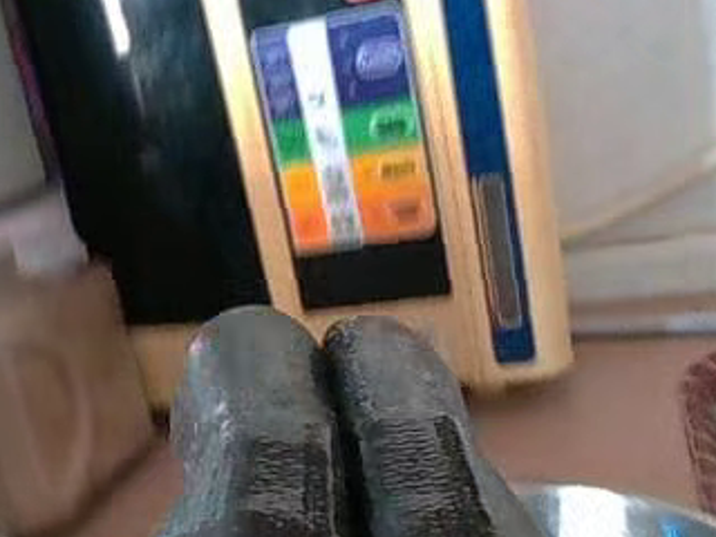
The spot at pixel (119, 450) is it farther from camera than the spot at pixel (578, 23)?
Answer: no
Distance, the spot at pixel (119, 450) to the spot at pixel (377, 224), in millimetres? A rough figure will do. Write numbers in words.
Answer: one hundred sixty-three millimetres
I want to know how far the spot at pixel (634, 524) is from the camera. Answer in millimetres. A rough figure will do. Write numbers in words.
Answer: two hundred ninety-two millimetres
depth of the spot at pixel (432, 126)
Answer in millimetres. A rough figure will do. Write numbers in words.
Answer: four hundred two millimetres
